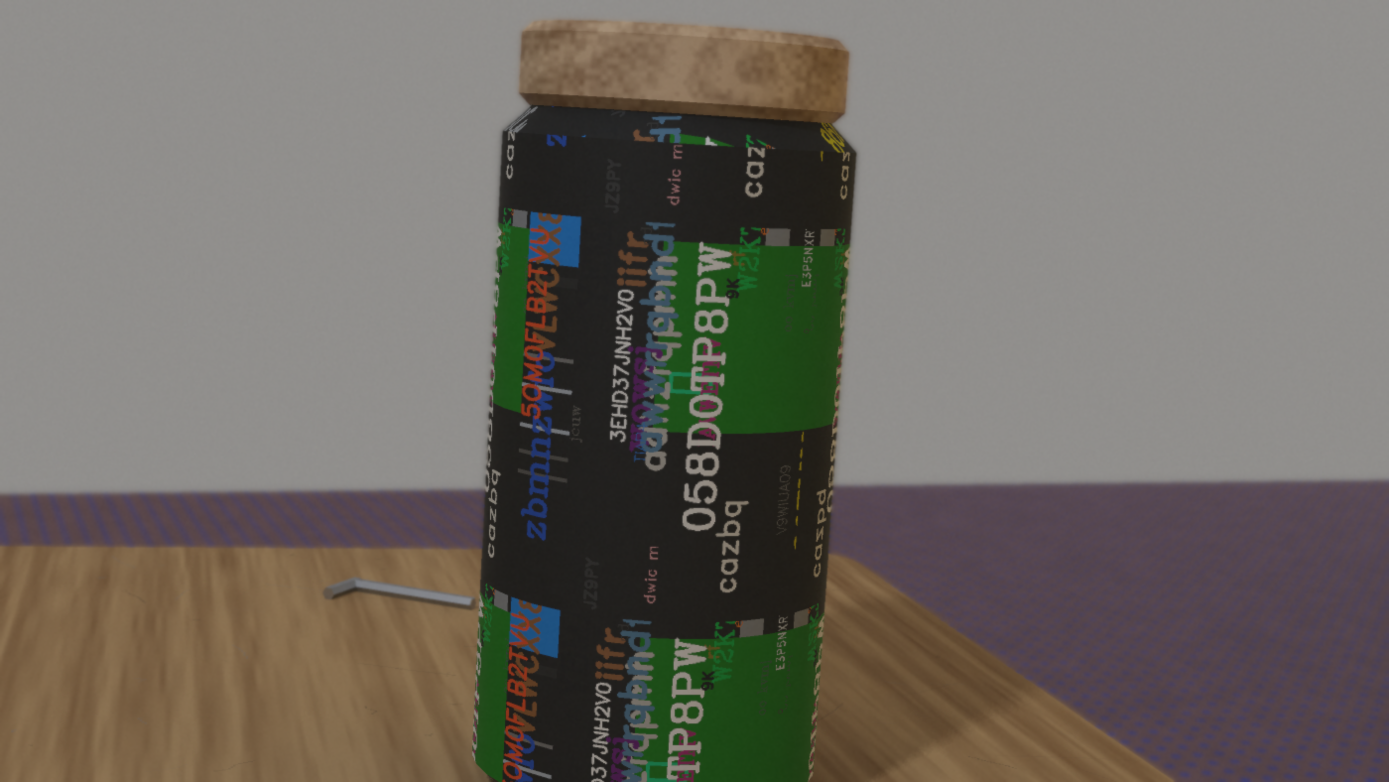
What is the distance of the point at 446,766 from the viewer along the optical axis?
0.390 metres

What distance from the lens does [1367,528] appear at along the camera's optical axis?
5.177 m

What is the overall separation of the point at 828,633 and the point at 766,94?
0.205m

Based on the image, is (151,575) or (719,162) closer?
(719,162)

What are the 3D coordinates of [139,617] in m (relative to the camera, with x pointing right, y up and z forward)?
(-0.135, -0.055, 0.486)

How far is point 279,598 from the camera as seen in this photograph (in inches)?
20.21

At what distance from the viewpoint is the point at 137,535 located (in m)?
4.214

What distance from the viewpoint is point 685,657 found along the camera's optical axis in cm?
35.0

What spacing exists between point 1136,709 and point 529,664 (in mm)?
3144

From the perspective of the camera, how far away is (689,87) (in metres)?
0.339

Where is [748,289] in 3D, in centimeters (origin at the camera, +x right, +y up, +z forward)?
(0.9, 1.7, 34.3)

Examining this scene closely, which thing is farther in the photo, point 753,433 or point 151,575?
point 151,575

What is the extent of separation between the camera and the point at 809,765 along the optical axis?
1.231 ft

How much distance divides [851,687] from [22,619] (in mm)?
198

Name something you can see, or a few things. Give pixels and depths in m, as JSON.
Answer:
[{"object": "jar", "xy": [663, 404], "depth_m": 0.343}]

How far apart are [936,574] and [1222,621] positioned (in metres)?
0.616

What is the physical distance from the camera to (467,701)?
0.434 m

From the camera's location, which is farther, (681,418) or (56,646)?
(56,646)
